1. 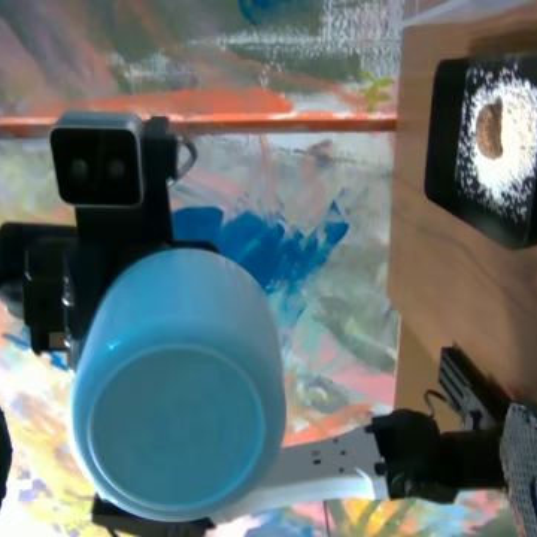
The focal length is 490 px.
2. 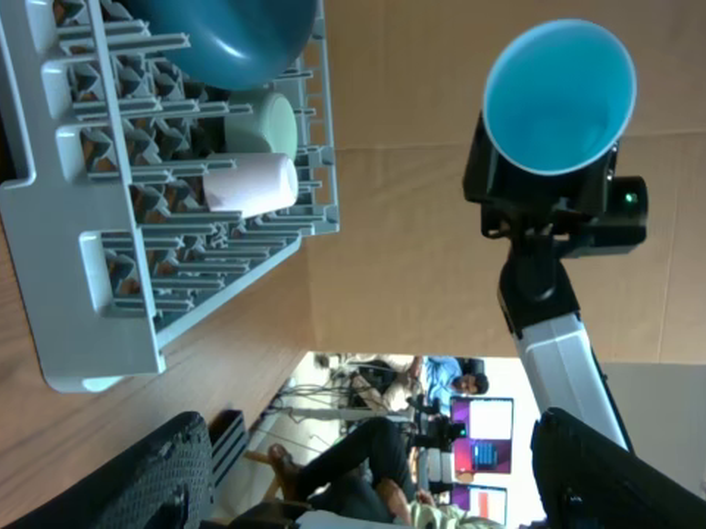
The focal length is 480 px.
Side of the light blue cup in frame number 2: right.
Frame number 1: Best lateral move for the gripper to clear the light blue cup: right.
